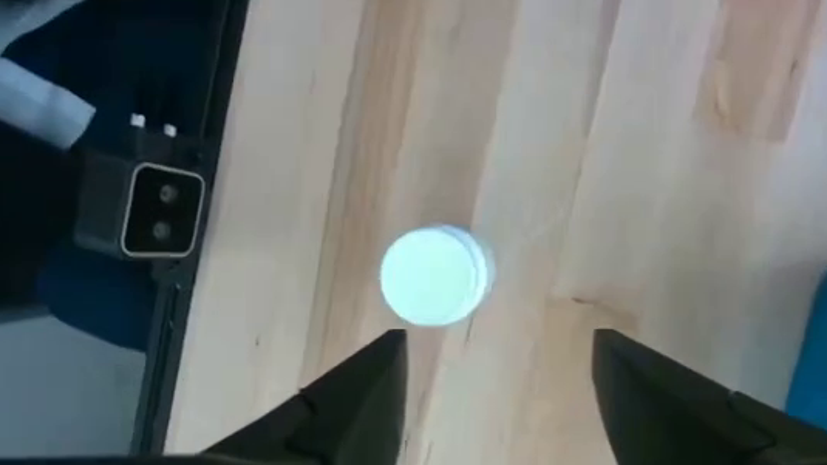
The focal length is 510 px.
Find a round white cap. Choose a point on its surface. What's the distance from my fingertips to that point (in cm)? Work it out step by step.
Where the fingertips would meet: pixel (512, 357), depth ≈ 10.9 cm
Round white cap: pixel (438, 268), depth ≈ 18.6 cm
Ahead = object depth - fingertip depth = 18.6 - 10.9 = 7.7 cm
Right of the fingertips ≈ -2.0 cm
Down from the fingertips ≈ -2.0 cm
Straight-line distance = √(ahead² + right² + down²) = √(7.7² + (-2.0)² + (-2.0)²) = 8.2 cm
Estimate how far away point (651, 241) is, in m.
0.242
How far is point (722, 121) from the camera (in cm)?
23.6
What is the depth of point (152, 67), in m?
0.273
